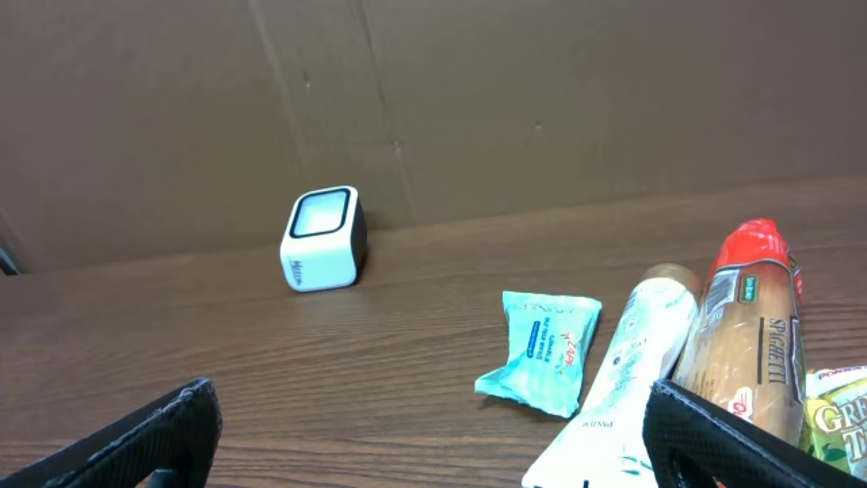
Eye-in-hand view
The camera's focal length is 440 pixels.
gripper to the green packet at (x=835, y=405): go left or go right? right
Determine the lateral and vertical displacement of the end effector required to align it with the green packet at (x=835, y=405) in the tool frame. right: 21 cm; down: 10 cm
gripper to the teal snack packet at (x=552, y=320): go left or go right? right
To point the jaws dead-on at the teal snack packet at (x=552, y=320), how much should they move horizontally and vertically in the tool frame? right: 10 cm; down: 13 cm
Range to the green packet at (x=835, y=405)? 23 cm
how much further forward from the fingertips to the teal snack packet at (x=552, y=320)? 22 cm
